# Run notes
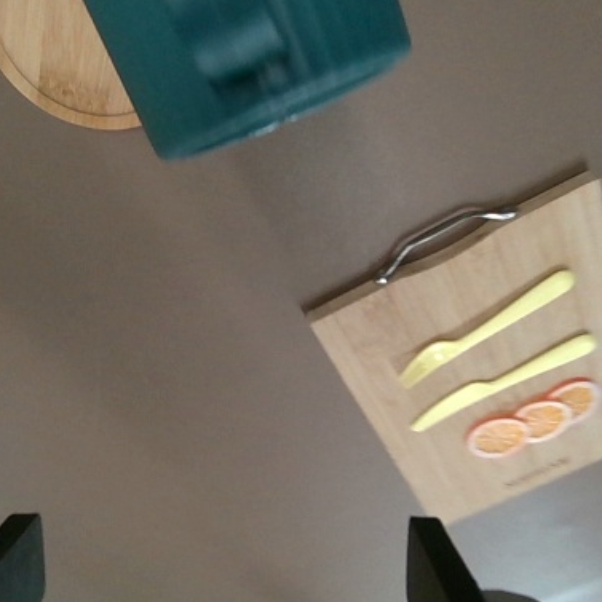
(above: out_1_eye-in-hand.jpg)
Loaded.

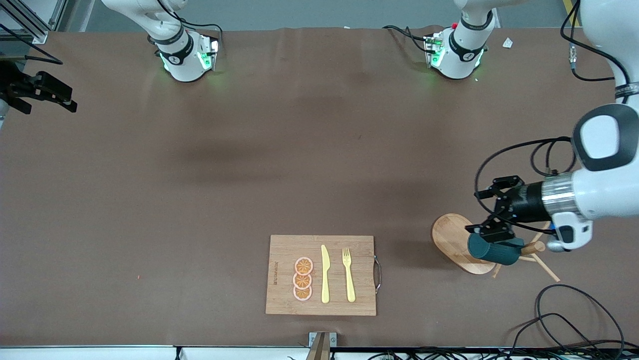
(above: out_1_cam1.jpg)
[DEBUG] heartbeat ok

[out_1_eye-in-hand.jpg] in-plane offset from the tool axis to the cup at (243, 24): 0 in right, 5 in up.
